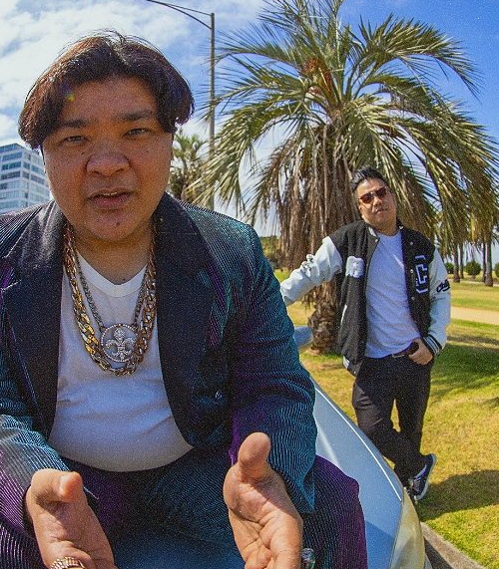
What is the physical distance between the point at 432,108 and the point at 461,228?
1366 millimetres

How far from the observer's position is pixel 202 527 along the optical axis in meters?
1.50

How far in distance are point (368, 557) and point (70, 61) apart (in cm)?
167

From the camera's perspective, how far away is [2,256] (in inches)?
58.8

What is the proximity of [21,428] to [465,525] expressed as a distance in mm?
2465

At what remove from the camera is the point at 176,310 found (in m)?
1.51

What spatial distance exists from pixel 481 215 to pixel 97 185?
18.0ft

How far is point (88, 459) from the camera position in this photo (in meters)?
1.51

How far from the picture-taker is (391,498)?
1.88 m

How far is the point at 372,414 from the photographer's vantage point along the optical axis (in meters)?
3.21

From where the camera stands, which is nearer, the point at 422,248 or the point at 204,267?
the point at 204,267

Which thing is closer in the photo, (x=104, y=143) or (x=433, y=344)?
(x=104, y=143)

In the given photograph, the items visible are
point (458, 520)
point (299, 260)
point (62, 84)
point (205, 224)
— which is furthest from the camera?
point (299, 260)

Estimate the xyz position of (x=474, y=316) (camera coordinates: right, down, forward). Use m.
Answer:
(5.14, 0.73, 12.52)

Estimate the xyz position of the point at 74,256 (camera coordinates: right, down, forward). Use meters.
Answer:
(-0.54, -0.09, 1.58)

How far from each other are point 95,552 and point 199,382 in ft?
1.68

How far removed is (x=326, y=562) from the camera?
1326 mm

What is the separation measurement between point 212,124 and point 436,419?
15.0 ft

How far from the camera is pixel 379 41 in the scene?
637cm

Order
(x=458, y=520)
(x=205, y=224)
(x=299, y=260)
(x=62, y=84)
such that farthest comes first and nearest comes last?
(x=299, y=260)
(x=458, y=520)
(x=205, y=224)
(x=62, y=84)

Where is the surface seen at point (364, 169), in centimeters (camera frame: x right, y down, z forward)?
(74, -74, 347)

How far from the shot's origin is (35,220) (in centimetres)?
161

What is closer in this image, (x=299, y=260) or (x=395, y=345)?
(x=395, y=345)
